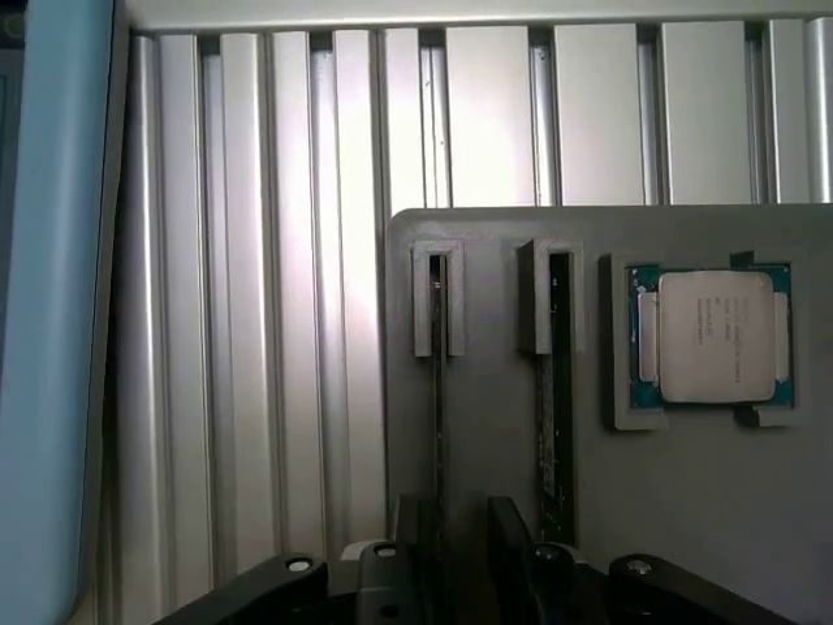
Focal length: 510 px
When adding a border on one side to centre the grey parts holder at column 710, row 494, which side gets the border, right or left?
right

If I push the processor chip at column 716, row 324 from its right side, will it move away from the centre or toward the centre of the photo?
toward the centre

